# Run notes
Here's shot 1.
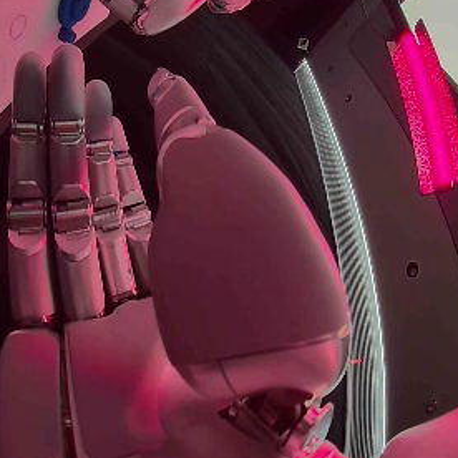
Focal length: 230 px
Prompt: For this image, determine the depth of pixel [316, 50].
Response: 9.2 feet

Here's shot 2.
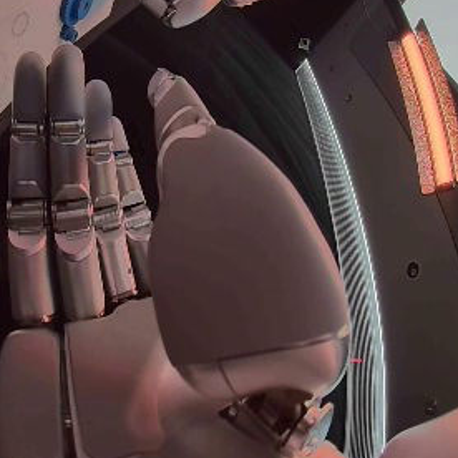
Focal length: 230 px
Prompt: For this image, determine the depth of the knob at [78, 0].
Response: 0.5 feet

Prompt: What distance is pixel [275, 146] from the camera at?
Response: 5.2 feet

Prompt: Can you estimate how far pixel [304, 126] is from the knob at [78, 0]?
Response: 8.3 feet

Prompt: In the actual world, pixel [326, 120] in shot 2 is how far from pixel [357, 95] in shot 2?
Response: 1.5 feet

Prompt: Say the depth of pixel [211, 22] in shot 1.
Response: 5.0 feet

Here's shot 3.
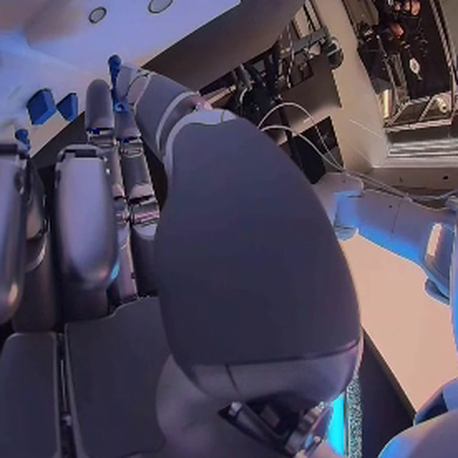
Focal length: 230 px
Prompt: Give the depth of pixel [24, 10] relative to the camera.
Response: 0.2 feet

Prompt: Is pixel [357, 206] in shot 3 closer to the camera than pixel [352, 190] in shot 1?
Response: yep

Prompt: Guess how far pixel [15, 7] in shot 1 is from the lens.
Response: 0.3 feet

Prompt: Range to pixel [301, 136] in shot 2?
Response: 7.0 feet

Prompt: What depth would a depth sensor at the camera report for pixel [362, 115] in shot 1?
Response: 6.8 feet

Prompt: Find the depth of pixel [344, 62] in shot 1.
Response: 7.8 feet

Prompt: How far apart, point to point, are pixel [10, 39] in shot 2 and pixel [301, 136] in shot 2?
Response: 7.6 feet

